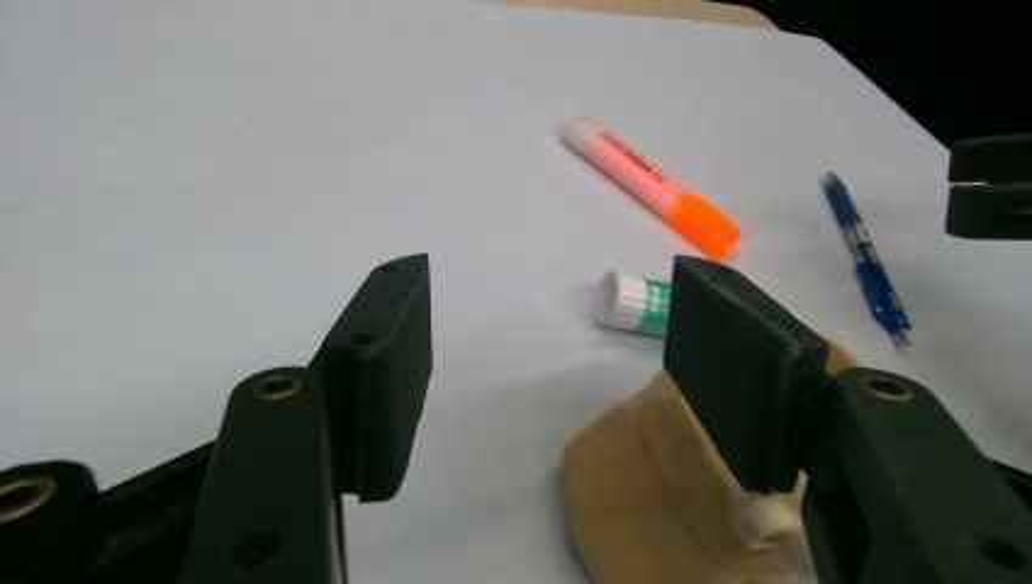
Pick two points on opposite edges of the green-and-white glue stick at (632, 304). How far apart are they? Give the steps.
Real size: about 2.5 cm
Opposite edges: (628, 333), (637, 278)
Size in the image = sqrt((637 - 628)^2 + (333 - 278)^2) = 56 px
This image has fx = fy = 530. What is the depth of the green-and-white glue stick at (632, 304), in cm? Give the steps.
Distance = focal length * real size / size in the image = 530 * 2.5 / 56 = 23.7 cm
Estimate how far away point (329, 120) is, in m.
0.270
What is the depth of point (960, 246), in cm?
39.5
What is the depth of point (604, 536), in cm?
15.9
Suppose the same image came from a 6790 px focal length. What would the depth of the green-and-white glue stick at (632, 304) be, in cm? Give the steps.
Distance = focal length * real size / size in the image = 6790 * 2.5 / 56 = 303.1 cm
